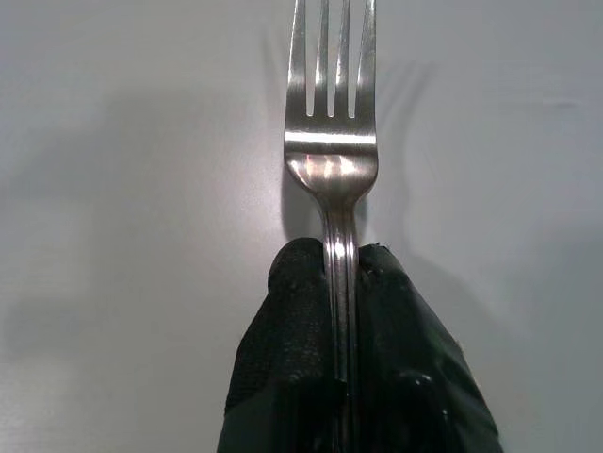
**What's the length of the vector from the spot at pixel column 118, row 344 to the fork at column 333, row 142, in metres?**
0.079 metres

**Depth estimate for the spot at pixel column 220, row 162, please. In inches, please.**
4.9 inches

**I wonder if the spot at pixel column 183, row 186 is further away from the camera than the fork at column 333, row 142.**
yes

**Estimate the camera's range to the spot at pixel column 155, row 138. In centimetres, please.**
12.6 centimetres

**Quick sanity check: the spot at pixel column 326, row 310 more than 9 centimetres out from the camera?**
no

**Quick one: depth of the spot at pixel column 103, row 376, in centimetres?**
10.1 centimetres

